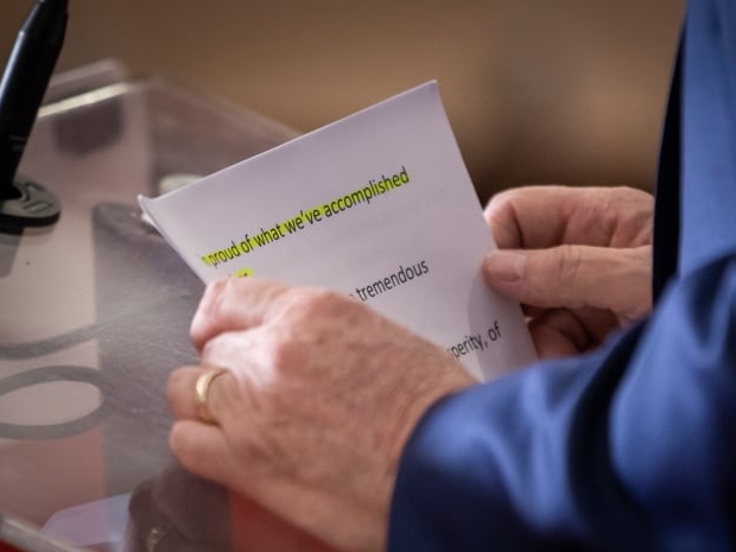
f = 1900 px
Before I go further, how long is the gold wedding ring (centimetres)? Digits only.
2
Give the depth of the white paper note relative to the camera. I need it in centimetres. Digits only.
76
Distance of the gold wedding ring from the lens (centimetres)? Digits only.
71
